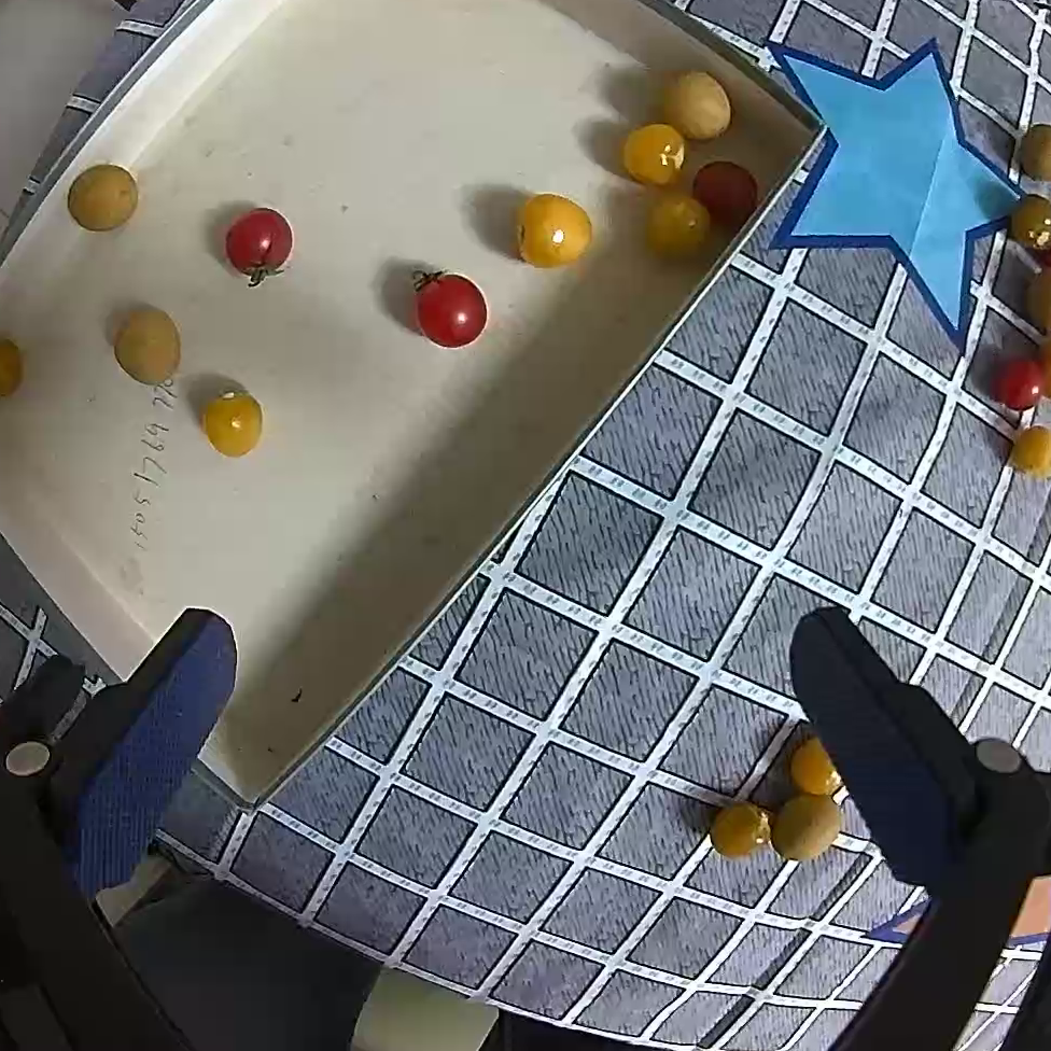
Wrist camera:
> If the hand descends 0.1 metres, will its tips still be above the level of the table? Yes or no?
no
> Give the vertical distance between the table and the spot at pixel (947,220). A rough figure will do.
It's 0.00 metres up.
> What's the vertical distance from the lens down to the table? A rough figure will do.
The camera is at 0.21 metres.
